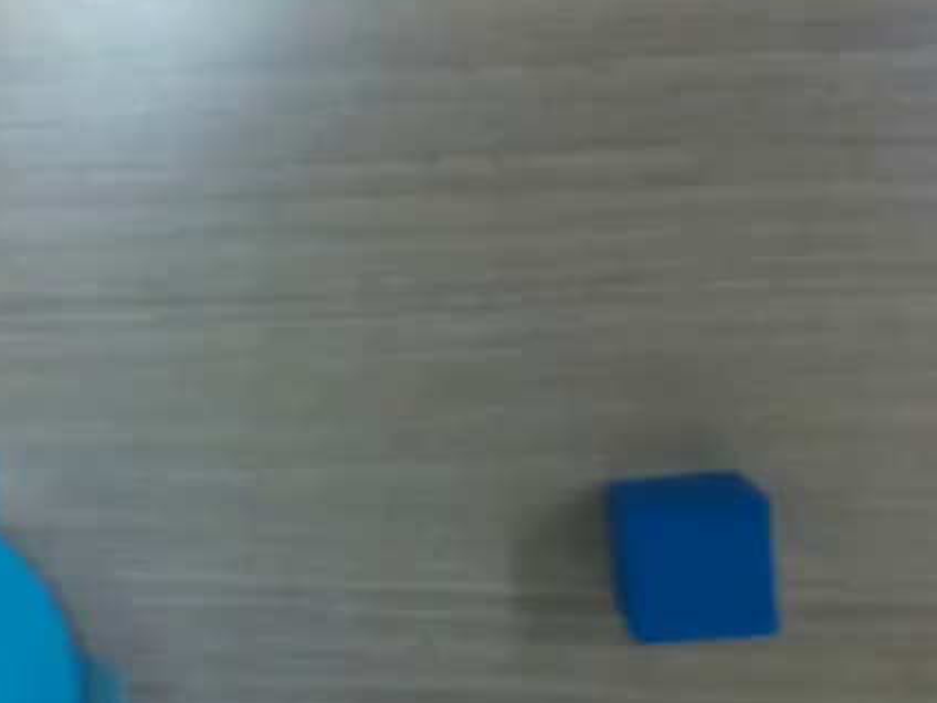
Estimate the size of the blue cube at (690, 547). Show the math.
Physical size ≈ 3.2 cm
Endpoints: (685, 477), (698, 640)
Size in the image = sqrt((698 - 685)^2 + (640 - 477)^2) = 164 px
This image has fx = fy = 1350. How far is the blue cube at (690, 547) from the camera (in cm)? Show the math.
Depth = focal length * physical size / size in the image = 1350 * 3.2 / 164 = 26.3 cm
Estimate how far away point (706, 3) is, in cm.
25.3
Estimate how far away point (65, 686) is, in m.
0.265
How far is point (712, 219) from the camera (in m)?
0.259
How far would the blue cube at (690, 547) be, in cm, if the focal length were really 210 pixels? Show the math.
Depth = focal length * physical size / size in the image = 210 * 3.2 / 164 = 4.1 cm
